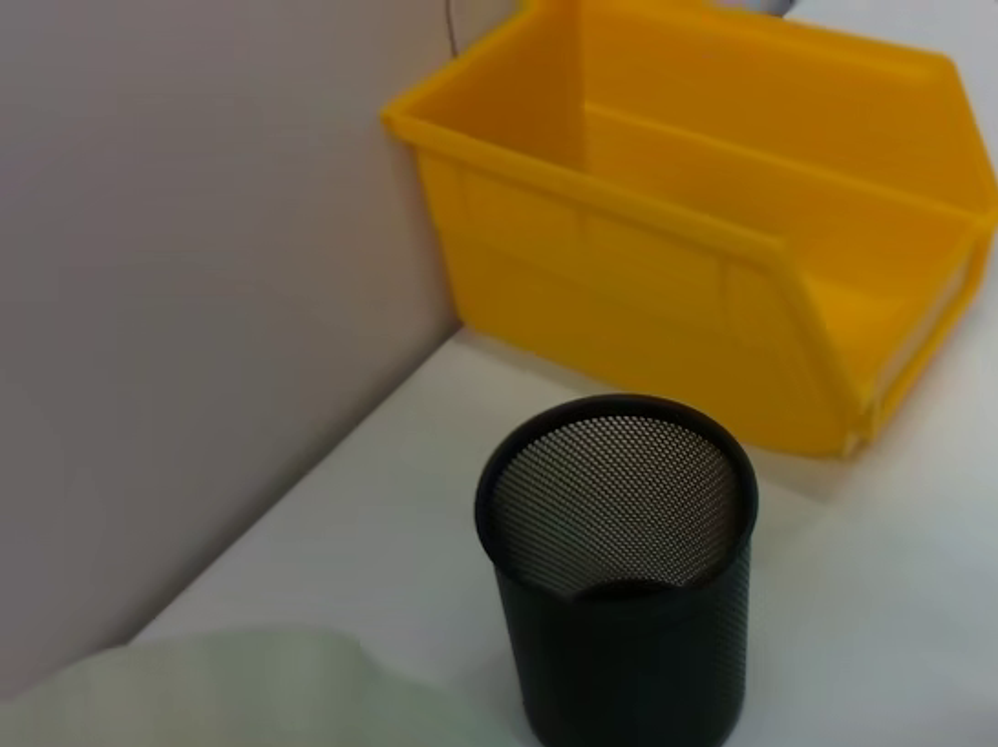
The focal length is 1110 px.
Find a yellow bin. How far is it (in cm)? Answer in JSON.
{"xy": [651, 154], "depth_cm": 54.7}
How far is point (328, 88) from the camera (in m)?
0.42
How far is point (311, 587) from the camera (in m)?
0.44
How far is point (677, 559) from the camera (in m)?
0.40
